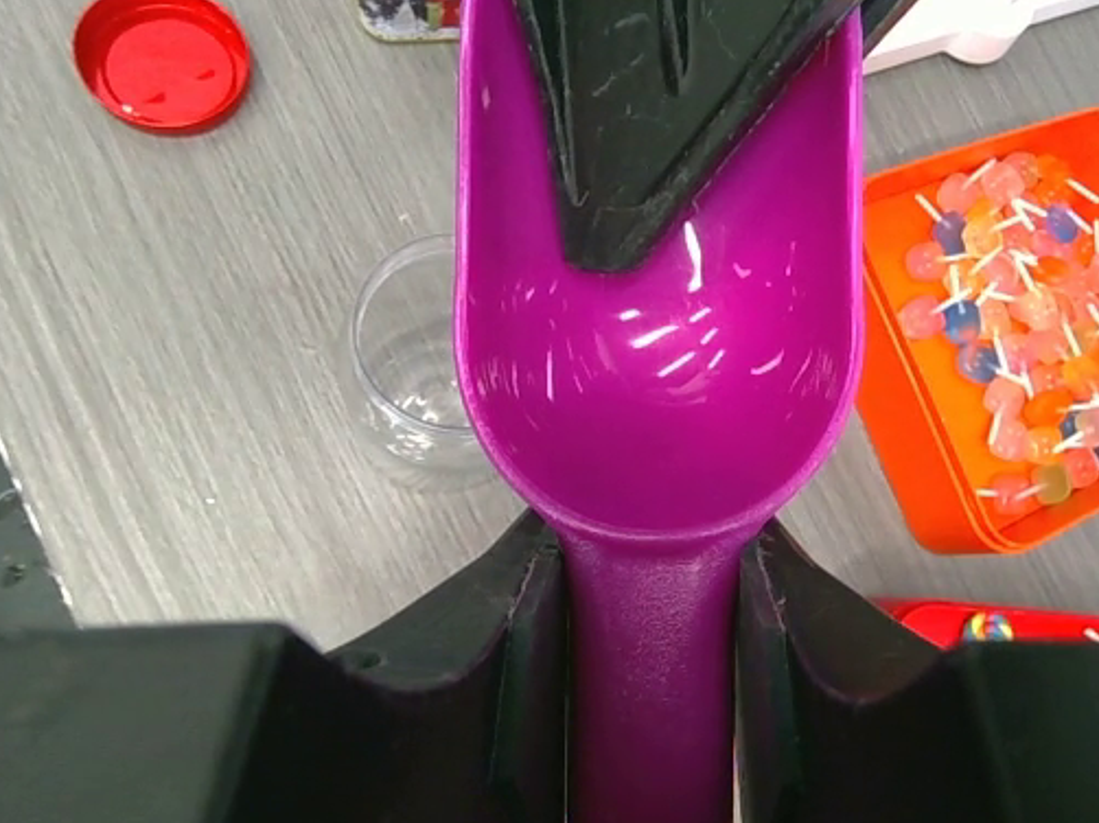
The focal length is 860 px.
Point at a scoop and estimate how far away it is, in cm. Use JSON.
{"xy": [657, 403], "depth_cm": 14.1}
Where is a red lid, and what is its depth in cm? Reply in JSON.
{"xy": [160, 49], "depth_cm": 35.9}
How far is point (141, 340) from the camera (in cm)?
34.0
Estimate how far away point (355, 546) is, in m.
0.350
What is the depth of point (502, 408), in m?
0.126
